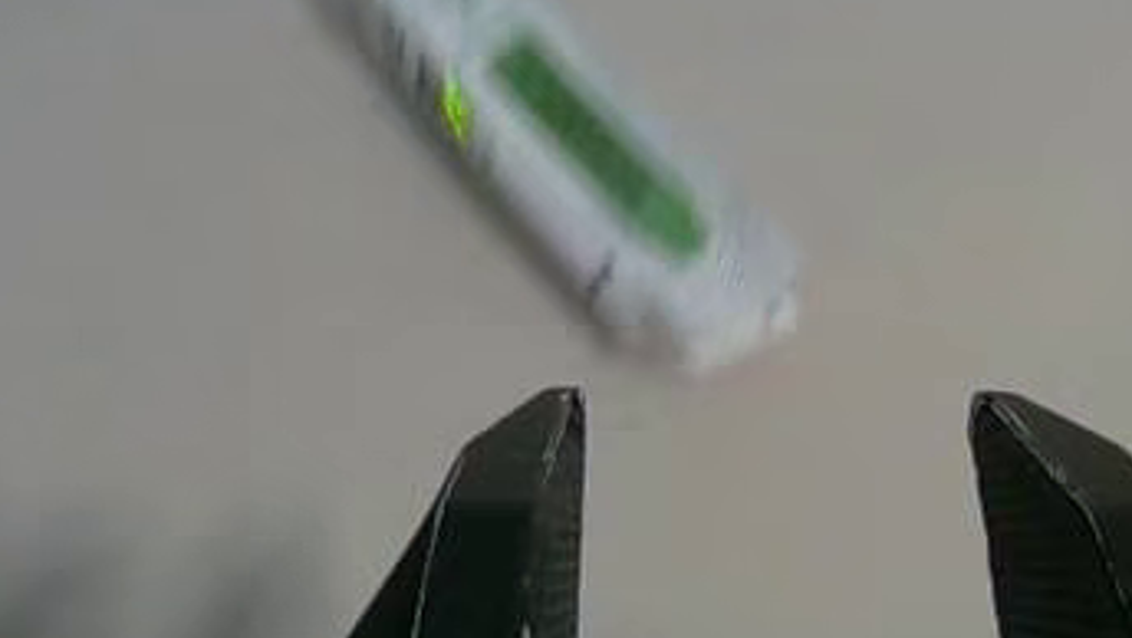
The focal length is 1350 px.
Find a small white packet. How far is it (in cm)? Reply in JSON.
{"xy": [676, 264], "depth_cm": 32.2}
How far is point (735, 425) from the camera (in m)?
0.335
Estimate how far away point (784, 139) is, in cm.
37.4
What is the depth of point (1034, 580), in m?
0.097
